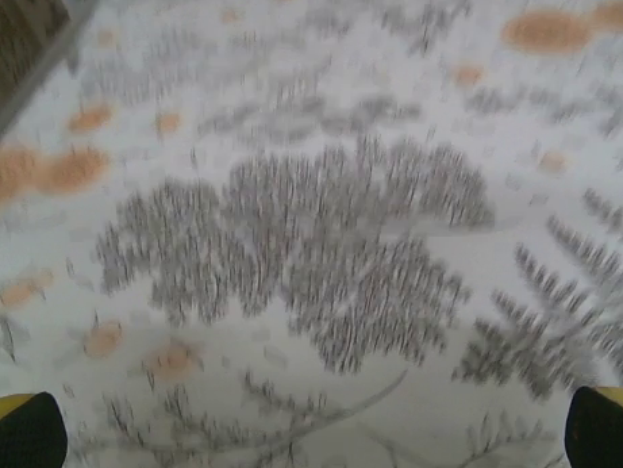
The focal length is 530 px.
1. Report the point-to-point distance between the surface at [104, 337] and the surface at [227, 52]. A rough figure will do.
~0.18m.
2. Can you estimate how far the surface at [3, 242] is from the surface at [191, 165]? A rough figure will do.
~0.09m.
3. distance from camera to the surface at [133, 122]? A rough figure will do.
~0.26m.
4. At what distance from the camera does the surface at [585, 259] appear? A rough figure will do.
~0.18m.
